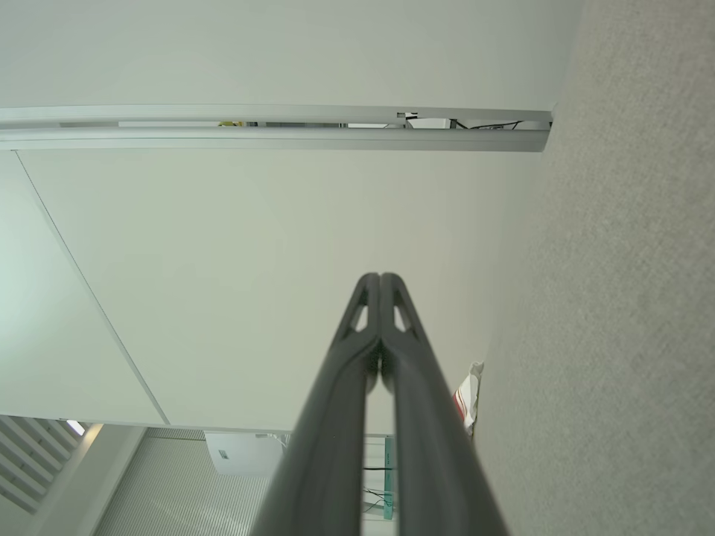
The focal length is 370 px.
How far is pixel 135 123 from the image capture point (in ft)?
2.216

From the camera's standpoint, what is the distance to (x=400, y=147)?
2.129ft

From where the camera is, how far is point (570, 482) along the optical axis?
0.248 meters

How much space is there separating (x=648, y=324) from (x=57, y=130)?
35.81 inches

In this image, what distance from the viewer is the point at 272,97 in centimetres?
62.4

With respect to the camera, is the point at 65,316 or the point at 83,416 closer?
the point at 65,316

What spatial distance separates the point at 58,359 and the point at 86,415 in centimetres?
25.9

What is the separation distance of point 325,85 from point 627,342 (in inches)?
22.46

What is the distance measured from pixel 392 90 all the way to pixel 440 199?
21.9 cm

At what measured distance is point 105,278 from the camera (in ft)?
2.935

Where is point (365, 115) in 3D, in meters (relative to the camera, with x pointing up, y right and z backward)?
(0.262, 0.013, -0.624)

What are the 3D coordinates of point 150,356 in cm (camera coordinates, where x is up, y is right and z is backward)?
(-24.9, -57.9, -106.3)

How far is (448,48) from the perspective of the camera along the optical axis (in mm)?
546

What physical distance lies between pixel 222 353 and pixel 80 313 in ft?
1.190

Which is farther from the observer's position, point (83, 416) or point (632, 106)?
point (83, 416)

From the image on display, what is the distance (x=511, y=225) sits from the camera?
723mm

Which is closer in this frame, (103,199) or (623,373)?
(623,373)

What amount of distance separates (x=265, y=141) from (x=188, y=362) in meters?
0.707

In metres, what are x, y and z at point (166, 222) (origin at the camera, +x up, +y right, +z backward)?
(0.095, -0.398, -0.789)

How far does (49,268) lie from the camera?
34.99 inches

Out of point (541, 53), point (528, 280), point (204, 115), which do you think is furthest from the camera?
point (204, 115)

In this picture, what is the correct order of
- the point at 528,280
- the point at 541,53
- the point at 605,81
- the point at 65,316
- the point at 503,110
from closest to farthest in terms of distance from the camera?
1. the point at 605,81
2. the point at 528,280
3. the point at 541,53
4. the point at 503,110
5. the point at 65,316

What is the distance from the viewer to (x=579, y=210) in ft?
0.830
